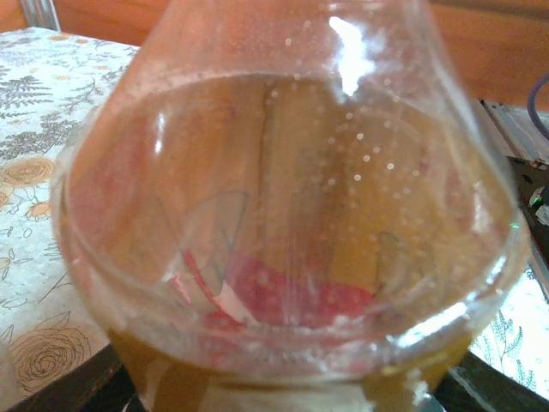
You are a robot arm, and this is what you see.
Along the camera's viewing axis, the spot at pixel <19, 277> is 186 mm out.
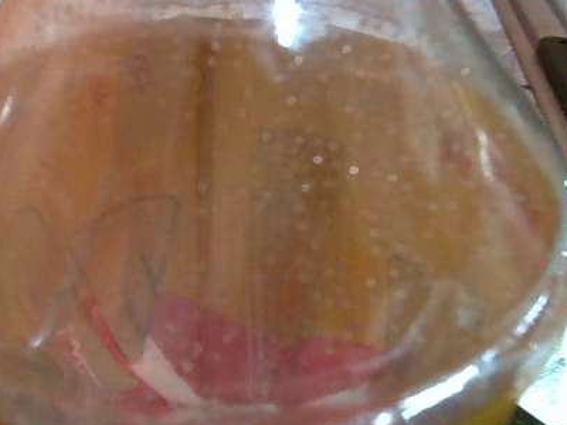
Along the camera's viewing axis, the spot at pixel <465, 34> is 428 mm out.
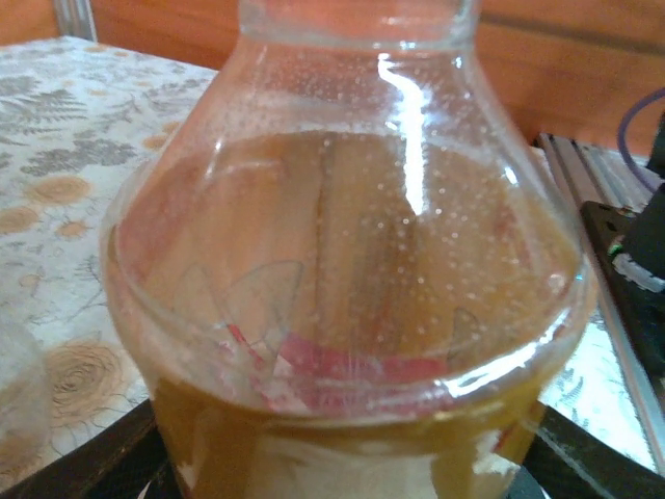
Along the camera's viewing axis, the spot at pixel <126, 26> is 618 mm out.
